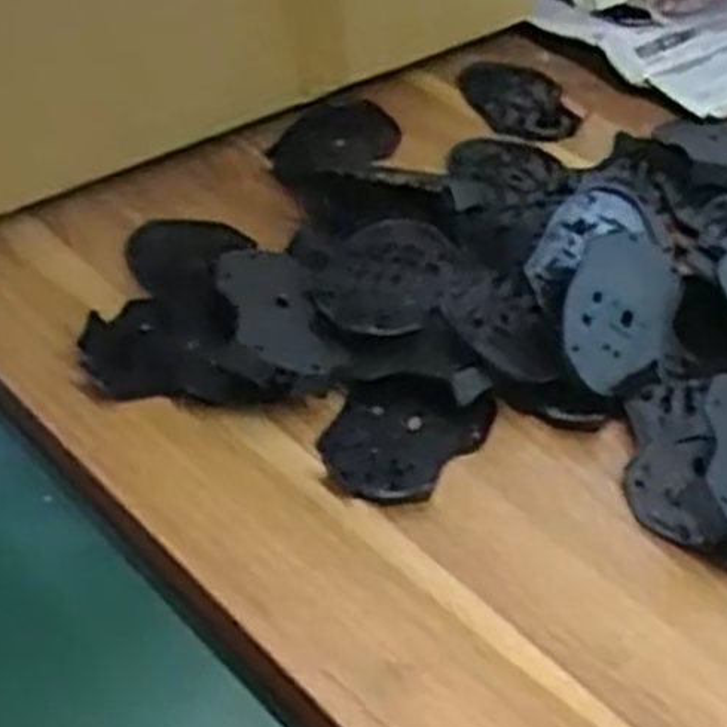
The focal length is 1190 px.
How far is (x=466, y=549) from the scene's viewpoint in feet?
1.839

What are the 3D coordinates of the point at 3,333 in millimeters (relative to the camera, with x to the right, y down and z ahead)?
(-203, -17, 671)

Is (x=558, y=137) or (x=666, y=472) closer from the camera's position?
(x=666, y=472)

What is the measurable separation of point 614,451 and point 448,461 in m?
0.090

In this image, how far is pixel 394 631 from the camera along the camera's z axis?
522 millimetres

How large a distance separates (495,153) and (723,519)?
36.2 centimetres

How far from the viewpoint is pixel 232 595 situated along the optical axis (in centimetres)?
53.6

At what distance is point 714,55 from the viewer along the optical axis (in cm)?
91.3

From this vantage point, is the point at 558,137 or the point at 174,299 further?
the point at 558,137

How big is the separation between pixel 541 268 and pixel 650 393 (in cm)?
10.0

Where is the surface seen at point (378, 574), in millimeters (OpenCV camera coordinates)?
(7, 99, 552)

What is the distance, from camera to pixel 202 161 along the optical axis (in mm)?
810

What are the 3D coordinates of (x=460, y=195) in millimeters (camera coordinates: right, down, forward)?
(61, -106, 753)

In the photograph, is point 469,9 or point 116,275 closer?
point 116,275

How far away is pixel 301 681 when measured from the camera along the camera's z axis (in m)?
0.507

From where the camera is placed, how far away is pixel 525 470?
0.603 m

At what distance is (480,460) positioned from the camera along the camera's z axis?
606 millimetres

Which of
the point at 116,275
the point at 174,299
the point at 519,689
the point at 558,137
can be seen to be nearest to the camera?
the point at 519,689

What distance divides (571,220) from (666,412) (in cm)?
13.8

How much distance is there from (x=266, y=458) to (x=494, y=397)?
0.412 feet

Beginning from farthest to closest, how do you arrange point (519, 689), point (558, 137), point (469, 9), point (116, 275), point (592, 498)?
point (469, 9) > point (558, 137) > point (116, 275) > point (592, 498) > point (519, 689)

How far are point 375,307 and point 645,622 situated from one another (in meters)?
0.230

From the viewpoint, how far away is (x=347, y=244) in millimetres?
703
